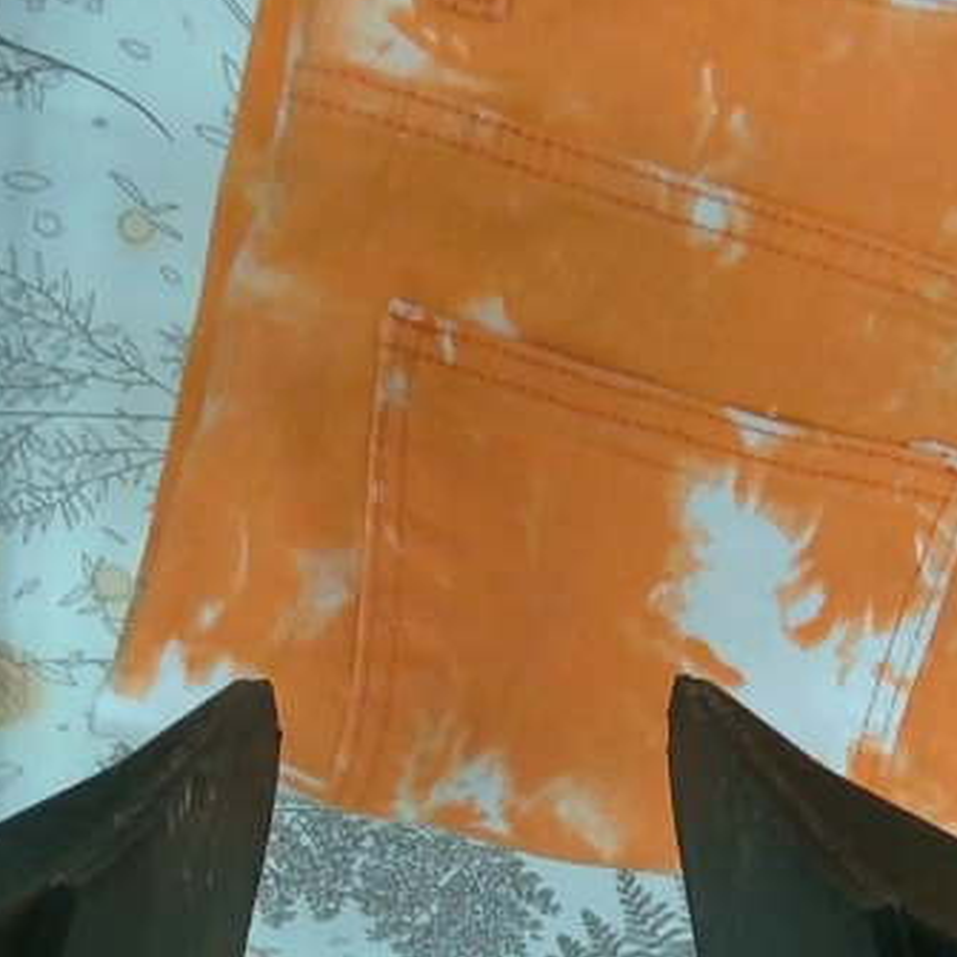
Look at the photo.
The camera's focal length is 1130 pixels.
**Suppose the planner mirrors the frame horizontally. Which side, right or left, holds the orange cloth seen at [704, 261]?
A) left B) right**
A

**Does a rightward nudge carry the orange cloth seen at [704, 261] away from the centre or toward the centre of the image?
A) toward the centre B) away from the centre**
B

